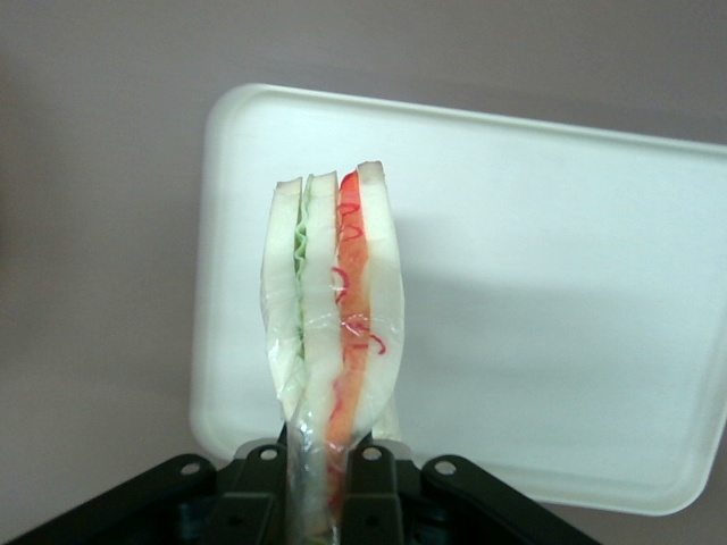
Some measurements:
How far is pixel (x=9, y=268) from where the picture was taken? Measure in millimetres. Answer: around 318 millimetres
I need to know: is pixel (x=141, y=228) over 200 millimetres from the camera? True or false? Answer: true
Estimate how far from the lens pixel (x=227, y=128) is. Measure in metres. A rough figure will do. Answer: around 0.30 metres
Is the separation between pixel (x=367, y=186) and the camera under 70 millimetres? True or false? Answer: false
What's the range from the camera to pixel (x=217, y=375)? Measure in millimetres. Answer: around 327 millimetres
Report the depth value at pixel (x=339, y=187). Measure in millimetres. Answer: around 179 millimetres
